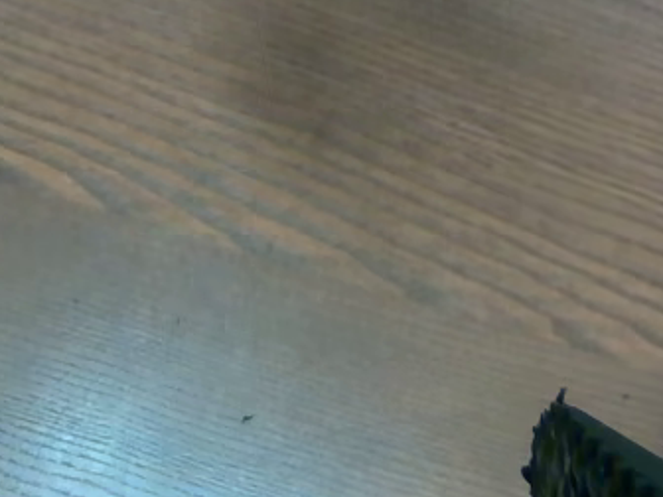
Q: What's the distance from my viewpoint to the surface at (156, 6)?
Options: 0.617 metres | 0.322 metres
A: 0.322 metres
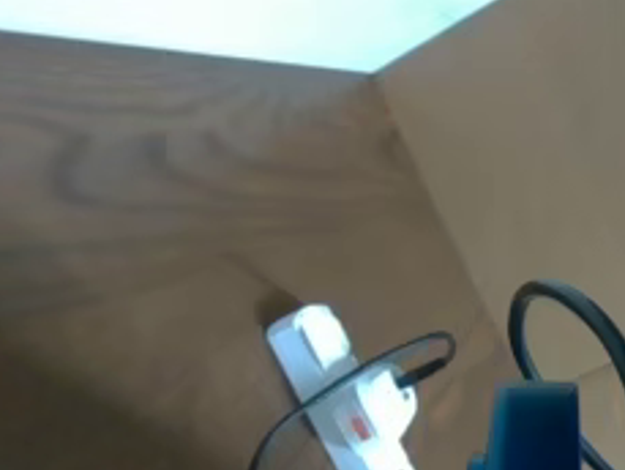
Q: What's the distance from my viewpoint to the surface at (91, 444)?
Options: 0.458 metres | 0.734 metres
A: 0.458 metres
